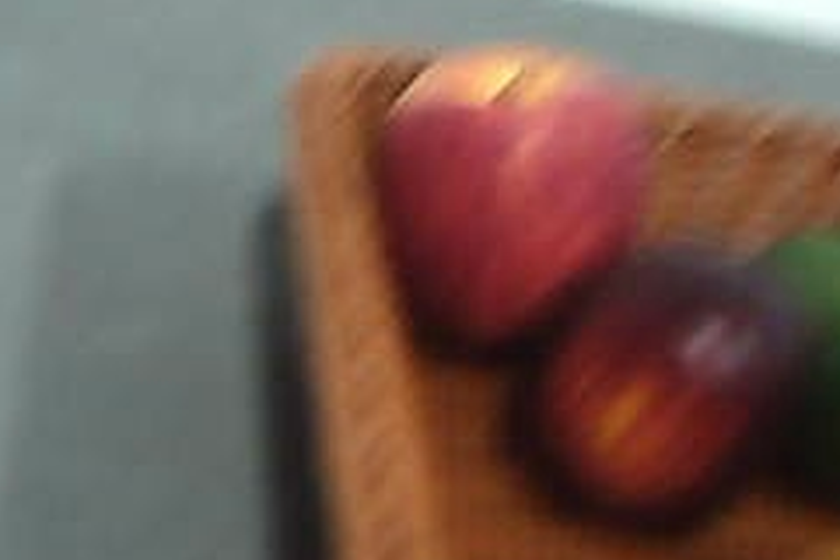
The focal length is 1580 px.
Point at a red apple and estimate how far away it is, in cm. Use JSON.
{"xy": [516, 152], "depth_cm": 37.9}
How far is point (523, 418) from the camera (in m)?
0.367
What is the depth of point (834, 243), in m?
0.402
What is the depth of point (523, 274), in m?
0.384
